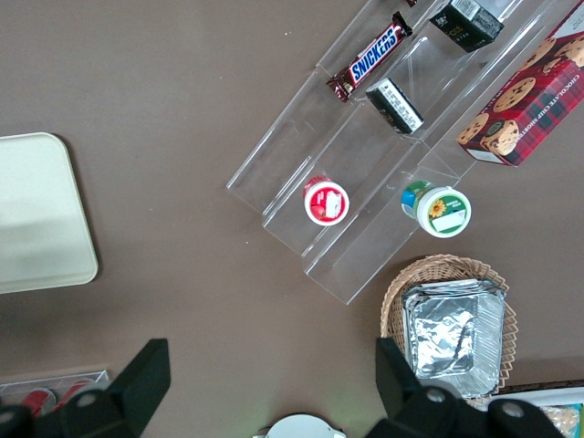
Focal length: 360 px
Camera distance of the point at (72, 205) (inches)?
23.2
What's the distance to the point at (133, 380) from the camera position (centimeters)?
11.3
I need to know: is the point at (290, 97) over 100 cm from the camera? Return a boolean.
false
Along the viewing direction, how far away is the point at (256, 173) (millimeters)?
593
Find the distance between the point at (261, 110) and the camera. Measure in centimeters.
57.0
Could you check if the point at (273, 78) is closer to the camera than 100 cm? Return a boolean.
true
